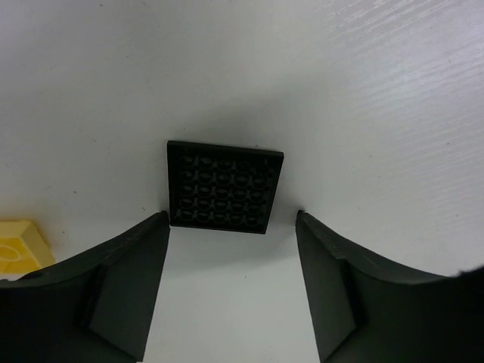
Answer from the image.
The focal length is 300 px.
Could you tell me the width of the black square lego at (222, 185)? 5 centimetres
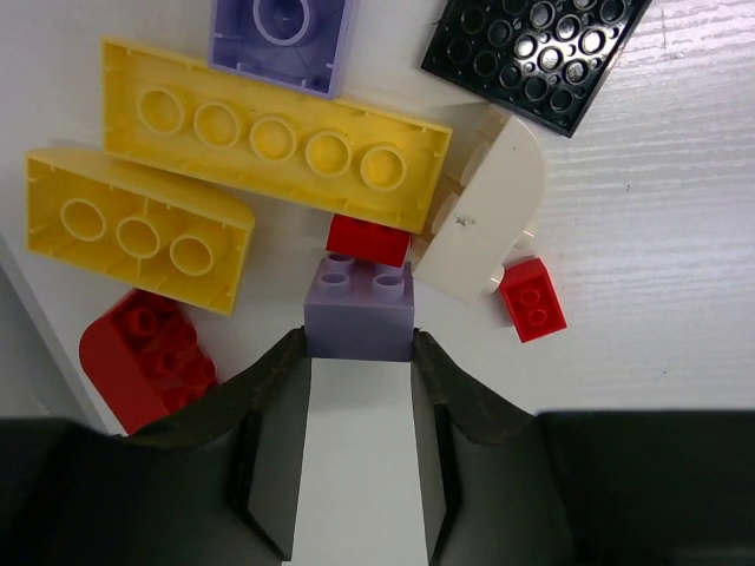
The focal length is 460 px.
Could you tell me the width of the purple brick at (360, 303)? 3 centimetres
